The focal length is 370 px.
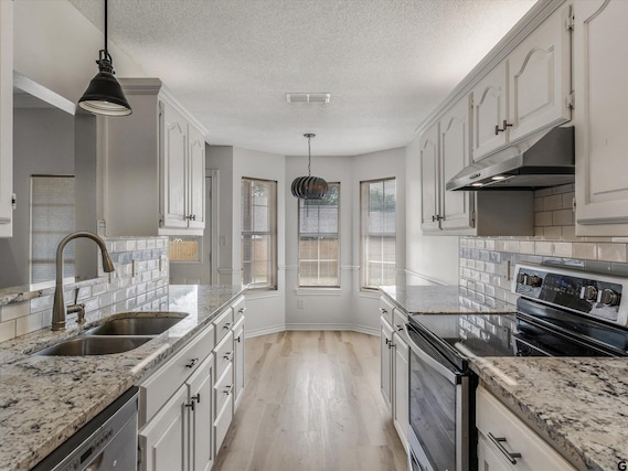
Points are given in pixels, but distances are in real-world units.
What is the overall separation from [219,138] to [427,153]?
268 cm

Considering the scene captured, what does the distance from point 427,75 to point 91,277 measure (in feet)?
8.54

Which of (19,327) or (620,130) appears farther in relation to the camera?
(19,327)

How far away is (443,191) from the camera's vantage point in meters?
2.48

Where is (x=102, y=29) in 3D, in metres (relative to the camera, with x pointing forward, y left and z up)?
(2.17, 1.23, 1.20)

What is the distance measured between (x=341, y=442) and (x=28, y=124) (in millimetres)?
2540

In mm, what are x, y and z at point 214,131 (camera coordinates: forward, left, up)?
(4208, 1123, 1174)

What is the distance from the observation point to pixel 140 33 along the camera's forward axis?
2191mm

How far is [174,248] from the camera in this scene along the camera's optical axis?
16.1 feet

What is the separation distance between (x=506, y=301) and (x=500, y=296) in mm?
76

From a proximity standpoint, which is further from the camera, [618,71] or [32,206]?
[32,206]

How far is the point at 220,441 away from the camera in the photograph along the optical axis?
217 cm

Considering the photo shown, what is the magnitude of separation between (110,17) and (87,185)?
93cm

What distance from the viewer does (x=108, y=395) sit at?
967 mm

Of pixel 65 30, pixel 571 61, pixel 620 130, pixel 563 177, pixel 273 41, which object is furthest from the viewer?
pixel 273 41

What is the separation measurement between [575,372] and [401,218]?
388 cm

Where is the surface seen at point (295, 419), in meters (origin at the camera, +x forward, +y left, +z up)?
(2.76, 0.14, -1.37)

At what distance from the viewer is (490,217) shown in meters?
2.02

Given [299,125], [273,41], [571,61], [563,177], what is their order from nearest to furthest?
[571,61]
[563,177]
[273,41]
[299,125]

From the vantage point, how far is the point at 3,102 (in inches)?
42.6

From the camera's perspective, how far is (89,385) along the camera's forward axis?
1011 millimetres

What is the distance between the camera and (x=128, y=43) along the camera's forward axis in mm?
2304

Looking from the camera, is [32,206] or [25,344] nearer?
[25,344]
